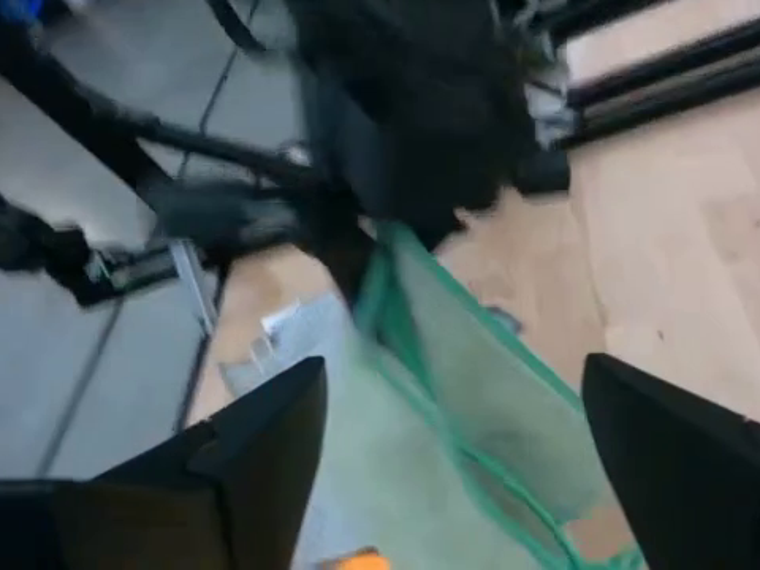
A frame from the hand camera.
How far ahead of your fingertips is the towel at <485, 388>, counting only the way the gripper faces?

Approx. 3.7in.

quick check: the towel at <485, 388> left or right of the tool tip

Right.

